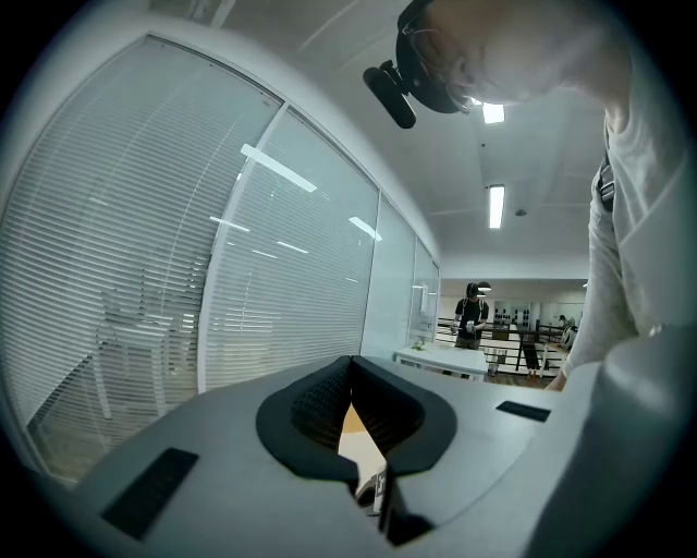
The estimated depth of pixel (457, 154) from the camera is two hundred one centimetres.
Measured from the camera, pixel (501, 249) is three hundred forty-nine centimetres away.
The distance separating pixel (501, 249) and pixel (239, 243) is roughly five hundred forty-nine centimetres.
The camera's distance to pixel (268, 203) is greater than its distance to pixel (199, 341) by twenty-five centimetres.
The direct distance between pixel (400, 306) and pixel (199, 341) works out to two hundred one centimetres.
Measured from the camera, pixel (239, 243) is sixty-six centimetres away.
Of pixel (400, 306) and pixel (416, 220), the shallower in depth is pixel (400, 306).
